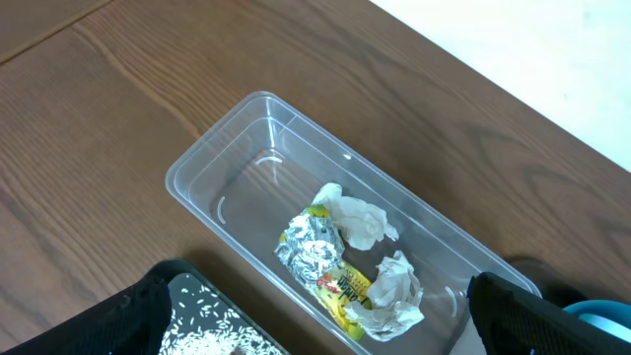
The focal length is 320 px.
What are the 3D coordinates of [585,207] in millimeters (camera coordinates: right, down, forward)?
(347, 38, 411)

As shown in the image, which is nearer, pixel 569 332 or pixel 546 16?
pixel 569 332

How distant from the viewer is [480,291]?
86 millimetres

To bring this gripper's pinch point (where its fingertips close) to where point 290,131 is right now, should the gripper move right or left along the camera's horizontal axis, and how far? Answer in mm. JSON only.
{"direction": "left", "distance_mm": 28}

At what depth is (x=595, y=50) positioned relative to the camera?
368mm

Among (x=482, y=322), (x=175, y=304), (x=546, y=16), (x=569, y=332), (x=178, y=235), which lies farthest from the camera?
(x=546, y=16)

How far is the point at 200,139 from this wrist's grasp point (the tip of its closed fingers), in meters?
0.228

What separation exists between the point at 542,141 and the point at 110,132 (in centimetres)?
56.9

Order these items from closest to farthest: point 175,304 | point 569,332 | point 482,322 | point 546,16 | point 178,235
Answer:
point 569,332 → point 482,322 → point 175,304 → point 178,235 → point 546,16

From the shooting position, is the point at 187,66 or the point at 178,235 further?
the point at 187,66

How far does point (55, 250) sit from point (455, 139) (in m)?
0.487

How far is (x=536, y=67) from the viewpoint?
0.423 metres

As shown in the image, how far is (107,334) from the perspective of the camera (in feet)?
0.232

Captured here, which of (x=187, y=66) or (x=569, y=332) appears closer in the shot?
(x=569, y=332)

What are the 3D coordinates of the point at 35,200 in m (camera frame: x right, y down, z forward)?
(-0.310, 0.025, 0.347)

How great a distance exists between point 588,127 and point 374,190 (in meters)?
0.344

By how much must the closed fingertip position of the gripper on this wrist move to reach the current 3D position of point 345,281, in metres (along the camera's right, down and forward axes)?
(0.029, 0.073, 0.234)

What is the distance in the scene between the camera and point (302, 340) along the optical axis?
0.320m

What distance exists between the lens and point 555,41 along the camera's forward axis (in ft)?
1.270

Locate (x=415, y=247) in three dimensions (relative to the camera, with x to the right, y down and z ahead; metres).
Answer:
(0.109, 0.077, 0.357)

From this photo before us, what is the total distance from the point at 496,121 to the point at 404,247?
0.236 metres

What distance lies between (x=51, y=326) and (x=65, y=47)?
35.1 centimetres

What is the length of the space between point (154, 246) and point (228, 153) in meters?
0.129

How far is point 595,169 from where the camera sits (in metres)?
0.435

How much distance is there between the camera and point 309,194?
38.0 centimetres

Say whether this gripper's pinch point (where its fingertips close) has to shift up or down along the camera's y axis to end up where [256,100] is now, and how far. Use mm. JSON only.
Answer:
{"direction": "up", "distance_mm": 109}

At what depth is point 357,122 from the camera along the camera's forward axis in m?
0.425
